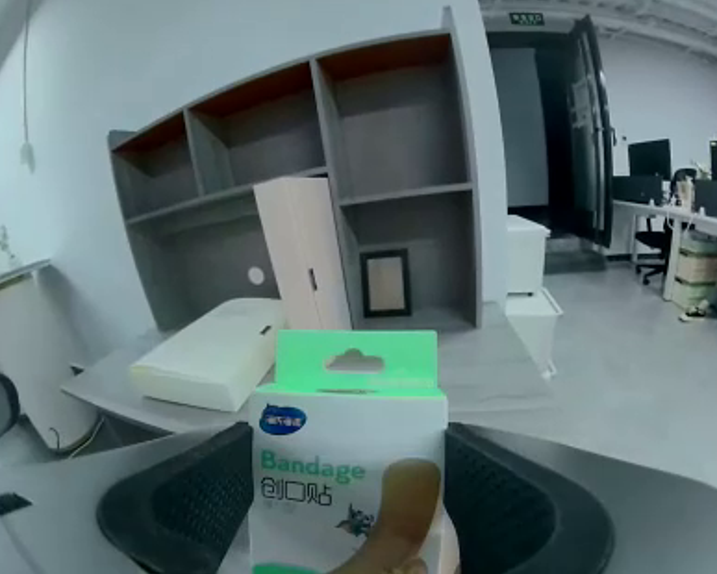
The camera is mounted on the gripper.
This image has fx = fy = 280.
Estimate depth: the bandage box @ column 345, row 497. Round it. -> 8 centimetres
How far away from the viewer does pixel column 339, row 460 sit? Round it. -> 8 centimetres
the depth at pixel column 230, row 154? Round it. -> 64 centimetres
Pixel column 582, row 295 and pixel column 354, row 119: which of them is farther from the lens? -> Pixel column 582, row 295
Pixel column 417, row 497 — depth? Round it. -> 8 centimetres
